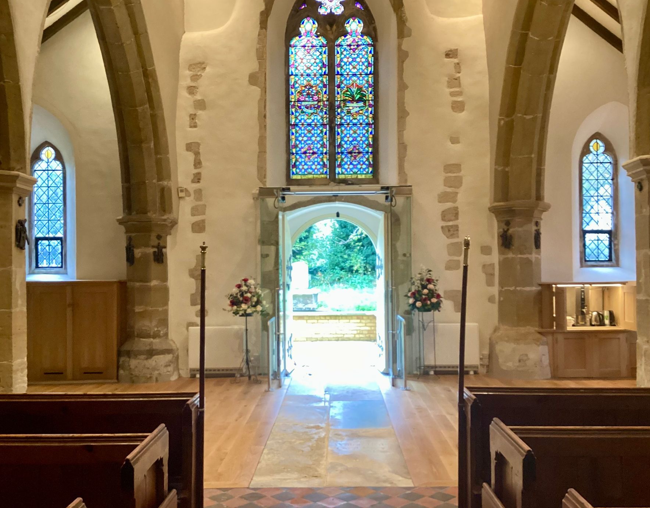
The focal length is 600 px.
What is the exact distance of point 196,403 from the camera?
2763mm

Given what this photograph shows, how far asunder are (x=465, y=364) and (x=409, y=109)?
3396mm

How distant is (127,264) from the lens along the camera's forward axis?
25.0 ft

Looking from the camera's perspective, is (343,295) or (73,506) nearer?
(73,506)

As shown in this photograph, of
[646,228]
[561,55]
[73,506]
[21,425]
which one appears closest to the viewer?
[73,506]

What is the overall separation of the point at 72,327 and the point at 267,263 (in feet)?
8.28

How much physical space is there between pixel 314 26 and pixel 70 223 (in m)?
4.46

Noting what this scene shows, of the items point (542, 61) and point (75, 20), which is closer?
point (542, 61)

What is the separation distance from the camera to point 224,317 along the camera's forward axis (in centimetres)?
793

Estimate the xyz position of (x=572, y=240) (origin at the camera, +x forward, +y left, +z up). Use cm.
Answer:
(820, -339, 18)

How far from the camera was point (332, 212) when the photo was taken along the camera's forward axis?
9.56 metres

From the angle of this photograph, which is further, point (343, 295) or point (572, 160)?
point (343, 295)

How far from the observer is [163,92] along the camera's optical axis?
292 inches

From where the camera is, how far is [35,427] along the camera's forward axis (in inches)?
109

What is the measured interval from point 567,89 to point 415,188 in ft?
8.21

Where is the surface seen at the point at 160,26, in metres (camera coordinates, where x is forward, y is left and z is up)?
(7.26, 1.95, 2.70)

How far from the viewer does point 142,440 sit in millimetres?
2194

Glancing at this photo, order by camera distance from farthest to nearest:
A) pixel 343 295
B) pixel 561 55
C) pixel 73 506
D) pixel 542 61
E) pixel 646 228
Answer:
pixel 343 295
pixel 561 55
pixel 542 61
pixel 646 228
pixel 73 506

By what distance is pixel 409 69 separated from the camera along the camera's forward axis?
8.03 meters

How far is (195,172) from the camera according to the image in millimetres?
7988

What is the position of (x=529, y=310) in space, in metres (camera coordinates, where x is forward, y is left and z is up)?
(7.40, -2.52, -0.70)

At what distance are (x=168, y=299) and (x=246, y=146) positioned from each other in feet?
7.34

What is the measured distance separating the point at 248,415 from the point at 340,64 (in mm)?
5347
